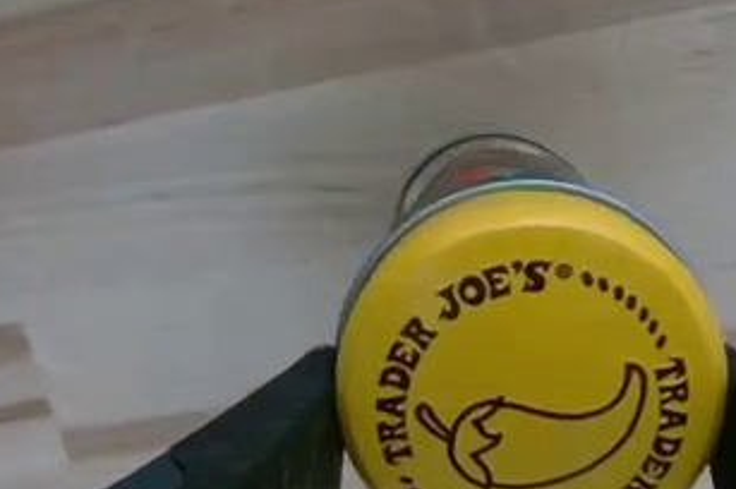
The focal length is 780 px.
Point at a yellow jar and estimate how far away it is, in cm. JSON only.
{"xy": [531, 355], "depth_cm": 9.2}
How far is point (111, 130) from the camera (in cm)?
16.8
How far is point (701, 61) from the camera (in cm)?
17.1
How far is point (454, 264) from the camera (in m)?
0.089
